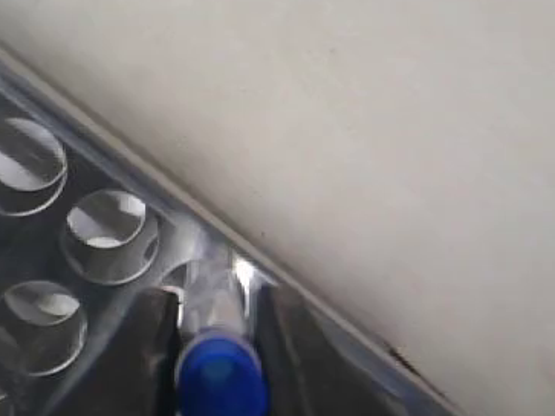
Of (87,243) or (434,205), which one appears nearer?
(87,243)

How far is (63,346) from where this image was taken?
171 millimetres

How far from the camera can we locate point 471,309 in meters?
0.287

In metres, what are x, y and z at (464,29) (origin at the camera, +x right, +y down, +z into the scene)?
(0.065, -0.063, 0.266)

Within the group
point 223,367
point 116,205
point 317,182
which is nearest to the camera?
point 223,367

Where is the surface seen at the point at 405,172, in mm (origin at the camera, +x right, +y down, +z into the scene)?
(45, -13, 272)

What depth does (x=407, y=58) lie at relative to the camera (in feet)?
0.865

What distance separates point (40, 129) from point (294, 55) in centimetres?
11.5

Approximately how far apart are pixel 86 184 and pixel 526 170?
0.178 meters

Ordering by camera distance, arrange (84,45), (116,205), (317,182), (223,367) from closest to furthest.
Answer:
(223,367) < (116,205) < (84,45) < (317,182)

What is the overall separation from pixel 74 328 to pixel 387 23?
0.152 metres

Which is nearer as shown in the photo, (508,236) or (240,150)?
(240,150)

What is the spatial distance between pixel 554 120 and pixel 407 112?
2.19 inches

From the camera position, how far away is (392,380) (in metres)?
0.187

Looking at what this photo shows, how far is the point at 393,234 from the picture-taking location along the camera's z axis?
0.275 m

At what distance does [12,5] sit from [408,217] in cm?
15.4

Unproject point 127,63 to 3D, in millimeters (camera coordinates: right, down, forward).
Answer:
(-49, -48, 243)

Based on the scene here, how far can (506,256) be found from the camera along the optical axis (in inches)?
11.28

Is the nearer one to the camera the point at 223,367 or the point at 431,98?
the point at 223,367

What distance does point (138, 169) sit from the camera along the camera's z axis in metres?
0.165

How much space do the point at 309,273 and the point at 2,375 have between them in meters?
0.126

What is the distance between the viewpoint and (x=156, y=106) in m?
0.248

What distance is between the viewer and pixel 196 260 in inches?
6.67
